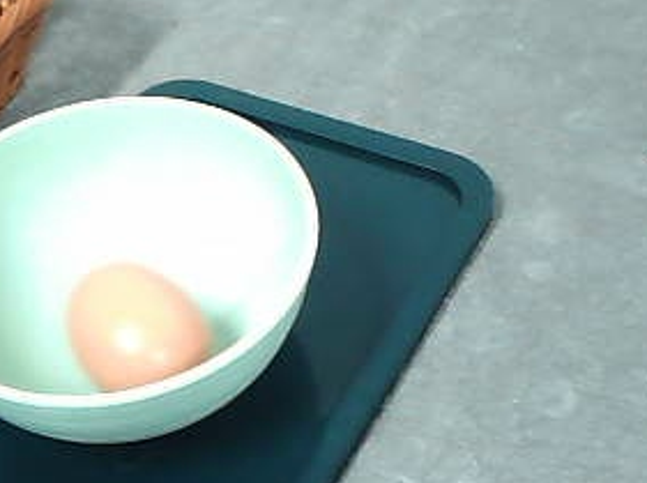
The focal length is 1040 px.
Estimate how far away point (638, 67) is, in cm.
44.4
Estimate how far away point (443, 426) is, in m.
0.341
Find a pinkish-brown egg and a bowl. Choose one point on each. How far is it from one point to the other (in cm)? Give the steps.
Pinkish-brown egg: at (141, 332), depth ≈ 34.4 cm
Bowl: at (171, 185), depth ≈ 36.9 cm
Offset across the image ≈ 5.3 cm
Depth offset = 36.9 - 34.4 = 2.5 cm
Total distance = √(offset across the image² + depth offset²) = √(5.3² + 2.5²) = 5.9 cm
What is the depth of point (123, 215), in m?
0.376
